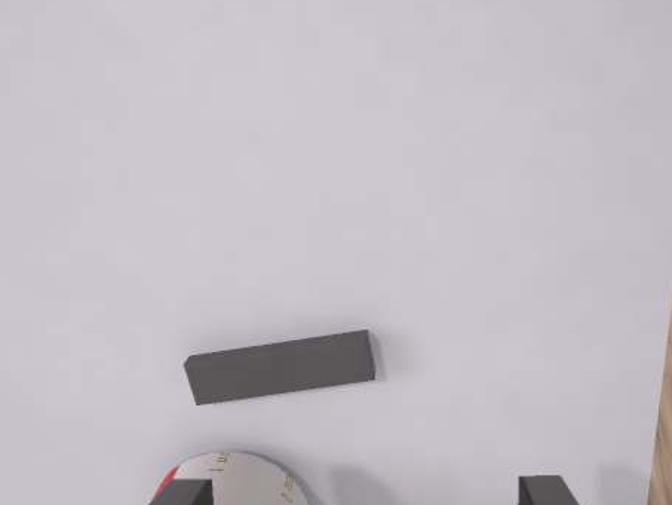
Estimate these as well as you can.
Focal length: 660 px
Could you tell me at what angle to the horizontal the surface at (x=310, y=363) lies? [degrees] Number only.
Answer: 0
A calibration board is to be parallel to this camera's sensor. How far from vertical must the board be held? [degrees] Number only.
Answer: 71
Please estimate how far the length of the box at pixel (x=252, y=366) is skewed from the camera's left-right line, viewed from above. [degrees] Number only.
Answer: 11
